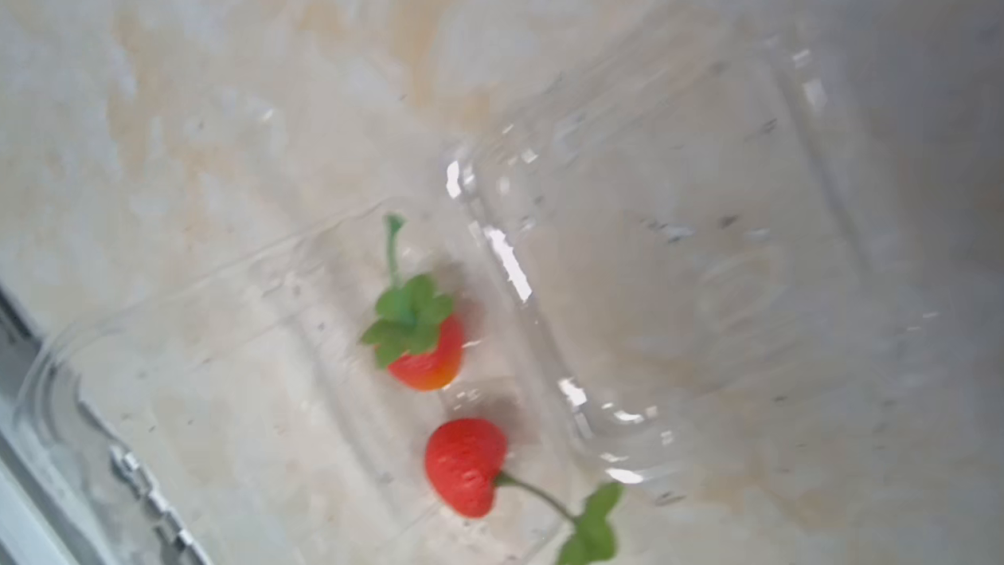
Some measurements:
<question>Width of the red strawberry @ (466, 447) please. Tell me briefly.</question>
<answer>A gripper closing on the red strawberry @ (466, 447) needs an opening of about 0.022 m.</answer>
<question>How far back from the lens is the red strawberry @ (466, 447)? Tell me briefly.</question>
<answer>From the lens, the red strawberry @ (466, 447) is about 0.157 m away.</answer>
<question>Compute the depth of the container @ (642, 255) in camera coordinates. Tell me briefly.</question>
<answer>Relative to the camera, the container @ (642, 255) sits at a depth of 0.154 m.</answer>
